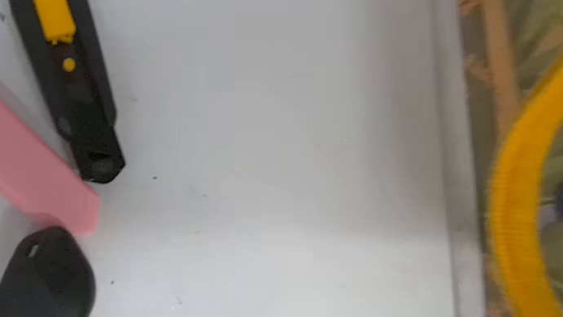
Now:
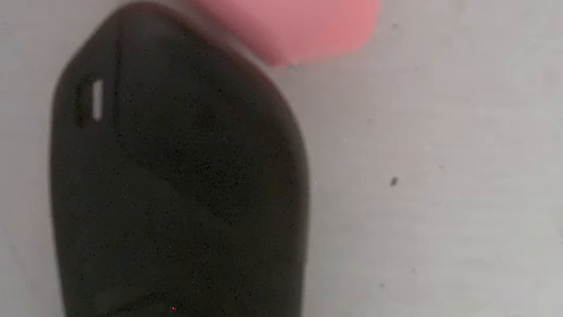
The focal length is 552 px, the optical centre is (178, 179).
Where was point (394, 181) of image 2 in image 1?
[111, 282]
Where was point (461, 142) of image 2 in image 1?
[134, 265]
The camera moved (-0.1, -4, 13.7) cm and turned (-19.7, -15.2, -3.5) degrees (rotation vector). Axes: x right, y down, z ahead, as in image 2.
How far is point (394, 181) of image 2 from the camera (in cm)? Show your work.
Same point in image 1: (111, 282)
Lens distortion: small, but non-square pixels can throw off triangulation
Estimated depth ≈ 8.8 cm
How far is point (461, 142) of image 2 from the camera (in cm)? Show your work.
Same point in image 1: (134, 265)
Lens distortion: small, but non-square pixels can throw off triangulation
Estimated depth ≈ 8.7 cm
